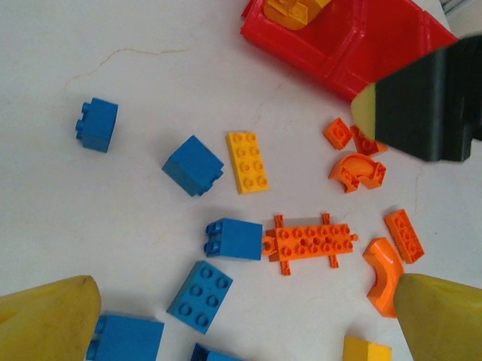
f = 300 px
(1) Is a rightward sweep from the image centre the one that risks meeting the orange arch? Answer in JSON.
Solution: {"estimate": "yes"}
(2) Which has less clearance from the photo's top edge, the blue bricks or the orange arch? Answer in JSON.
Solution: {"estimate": "the blue bricks"}
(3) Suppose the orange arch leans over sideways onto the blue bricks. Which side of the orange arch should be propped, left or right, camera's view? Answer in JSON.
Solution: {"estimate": "left"}
